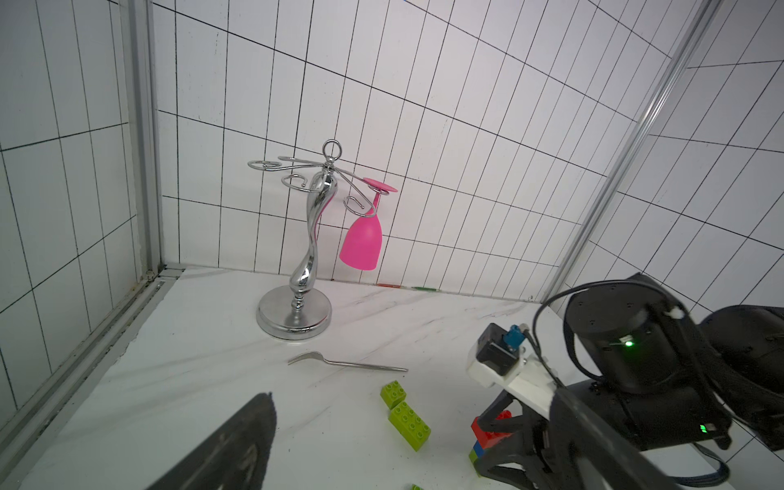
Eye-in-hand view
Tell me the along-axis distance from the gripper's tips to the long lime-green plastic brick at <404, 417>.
21.1 centimeters
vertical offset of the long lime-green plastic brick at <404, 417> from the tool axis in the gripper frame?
down by 33.4 centimeters
